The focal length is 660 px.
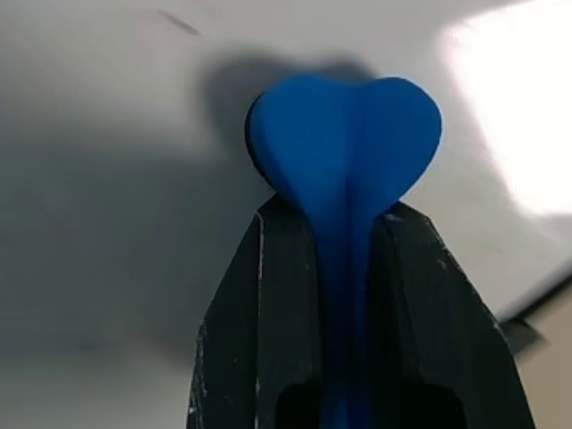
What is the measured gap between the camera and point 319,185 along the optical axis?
109 mm

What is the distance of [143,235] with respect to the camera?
12.9 centimetres

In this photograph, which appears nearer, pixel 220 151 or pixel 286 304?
pixel 286 304

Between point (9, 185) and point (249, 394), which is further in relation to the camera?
point (9, 185)

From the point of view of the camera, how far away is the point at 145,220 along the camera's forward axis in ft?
0.42

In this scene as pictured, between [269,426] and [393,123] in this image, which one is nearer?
[269,426]

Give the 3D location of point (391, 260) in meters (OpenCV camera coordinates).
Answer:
(0.015, 0.007, 0.097)

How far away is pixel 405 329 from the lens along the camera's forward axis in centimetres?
8.6

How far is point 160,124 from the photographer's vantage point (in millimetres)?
122

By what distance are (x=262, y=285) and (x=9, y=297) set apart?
0.07 metres

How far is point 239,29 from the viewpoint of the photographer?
0.12 meters

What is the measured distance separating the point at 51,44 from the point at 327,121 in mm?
51

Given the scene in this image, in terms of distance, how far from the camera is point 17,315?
13.2cm

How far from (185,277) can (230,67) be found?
0.04 metres

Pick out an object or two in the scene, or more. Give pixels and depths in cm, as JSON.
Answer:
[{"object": "blue eraser", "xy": [344, 144], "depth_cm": 11.2}]

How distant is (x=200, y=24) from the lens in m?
0.12

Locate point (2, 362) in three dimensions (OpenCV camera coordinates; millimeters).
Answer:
(-58, 30, 135)
